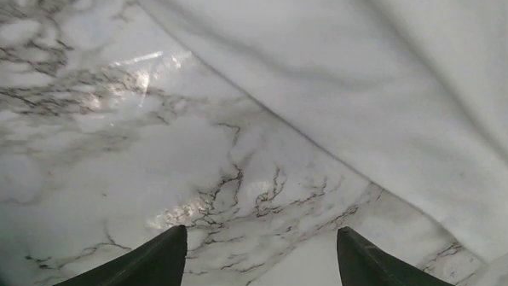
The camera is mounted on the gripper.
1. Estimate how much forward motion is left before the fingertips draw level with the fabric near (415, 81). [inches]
3.8
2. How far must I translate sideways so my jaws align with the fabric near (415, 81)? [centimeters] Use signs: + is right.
9.0
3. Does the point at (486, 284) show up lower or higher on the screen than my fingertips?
lower
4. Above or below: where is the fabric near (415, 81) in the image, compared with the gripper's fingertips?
above
